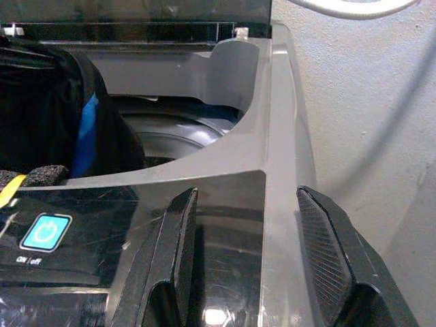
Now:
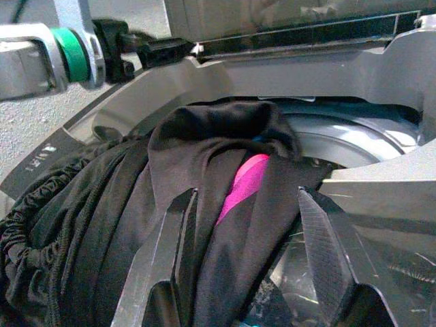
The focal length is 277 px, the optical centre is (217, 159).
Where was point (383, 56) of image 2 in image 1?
[210, 60]
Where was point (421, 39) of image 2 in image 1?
[236, 47]
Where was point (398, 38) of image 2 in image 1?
[219, 44]
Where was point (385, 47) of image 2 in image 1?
[210, 51]
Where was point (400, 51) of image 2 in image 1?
[222, 56]
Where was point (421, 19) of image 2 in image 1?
[236, 30]
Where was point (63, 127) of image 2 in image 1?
out of view
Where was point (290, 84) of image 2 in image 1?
[130, 82]
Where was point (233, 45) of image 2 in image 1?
[62, 32]
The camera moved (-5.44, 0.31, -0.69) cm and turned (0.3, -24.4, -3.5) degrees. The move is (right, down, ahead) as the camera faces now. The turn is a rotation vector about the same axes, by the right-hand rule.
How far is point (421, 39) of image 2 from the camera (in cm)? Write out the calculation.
Match in image 1: (236, 47)
Lens distortion: small
With the camera's turn undone = (236, 47) rotated by (-0.3, 24.4, 3.5) degrees = (374, 39)
Parallax in x = 374 - 421 = -47 px
Pixels from centre = 374 - 217 = 157 px
Depth = (focal length * move right - pixels from centre * move ahead) / parallax = (277 * (-5.44) - 157 * (-0.69)) / (-47) = (-1506.88 - (-108.33)) / (-47) = -1398.55 / (-47) = 29.8 cm
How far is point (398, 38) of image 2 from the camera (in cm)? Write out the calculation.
Match in image 1: (219, 44)
Lens distortion: small
With the camera's turn undone = (219, 44) rotated by (-0.3, 24.4, 3.5) degrees = (353, 38)
Parallax in x = 353 - 398 = -45 px
Pixels from centre = 353 - 217 = 136 px
Depth = (focal length * move right - pixels from centre * move ahead) / parallax = (277 * (-5.44) - 136 * (-0.69)) / (-45) = (-1506.88 - (-93.84)) / (-45) = -1413.04 / (-45) = 31.4 cm
